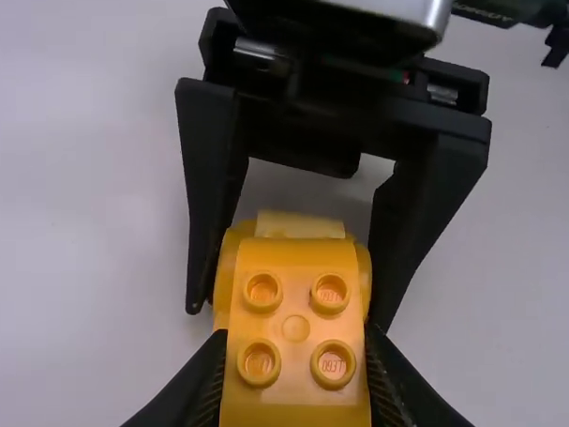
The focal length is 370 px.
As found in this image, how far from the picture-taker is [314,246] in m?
0.10

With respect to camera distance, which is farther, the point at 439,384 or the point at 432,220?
the point at 439,384

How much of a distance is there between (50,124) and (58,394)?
14.5cm

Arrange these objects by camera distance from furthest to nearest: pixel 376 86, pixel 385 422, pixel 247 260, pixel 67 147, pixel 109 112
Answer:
pixel 109 112 → pixel 67 147 → pixel 376 86 → pixel 247 260 → pixel 385 422

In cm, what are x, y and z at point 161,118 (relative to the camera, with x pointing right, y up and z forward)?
(-7.2, 5.5, 21.6)

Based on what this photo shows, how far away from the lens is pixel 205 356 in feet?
0.25

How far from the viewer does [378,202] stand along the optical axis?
161 mm

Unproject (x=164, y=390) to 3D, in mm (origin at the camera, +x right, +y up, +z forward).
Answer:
(-21, -31, 63)

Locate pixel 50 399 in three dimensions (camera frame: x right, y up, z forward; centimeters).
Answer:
(-8.0, -6.4, 12.6)

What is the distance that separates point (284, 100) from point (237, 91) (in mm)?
16

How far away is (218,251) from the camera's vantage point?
0.13 meters

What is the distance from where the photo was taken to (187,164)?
119mm

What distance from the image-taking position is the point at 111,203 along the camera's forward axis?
0.18 m

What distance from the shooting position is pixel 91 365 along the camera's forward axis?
0.13 meters

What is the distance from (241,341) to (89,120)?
0.593ft

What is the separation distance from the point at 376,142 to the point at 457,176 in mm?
29

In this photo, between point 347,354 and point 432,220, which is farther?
point 432,220

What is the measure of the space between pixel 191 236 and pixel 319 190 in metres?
0.09

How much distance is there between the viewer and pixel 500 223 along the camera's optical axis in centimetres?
19.4

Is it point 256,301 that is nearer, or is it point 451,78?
point 256,301

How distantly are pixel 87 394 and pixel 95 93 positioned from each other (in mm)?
173

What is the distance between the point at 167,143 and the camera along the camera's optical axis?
204 millimetres

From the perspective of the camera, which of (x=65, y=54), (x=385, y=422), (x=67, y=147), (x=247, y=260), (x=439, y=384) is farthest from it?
(x=65, y=54)
